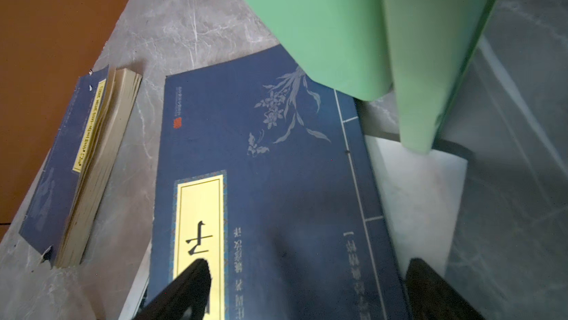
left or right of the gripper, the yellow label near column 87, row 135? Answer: Left
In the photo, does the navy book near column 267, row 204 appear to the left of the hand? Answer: Yes
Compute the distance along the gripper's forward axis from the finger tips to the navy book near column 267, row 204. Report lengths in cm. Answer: 3.8 cm
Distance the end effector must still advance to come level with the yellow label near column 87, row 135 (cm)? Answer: 15.4 cm
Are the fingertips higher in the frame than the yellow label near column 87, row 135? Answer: No
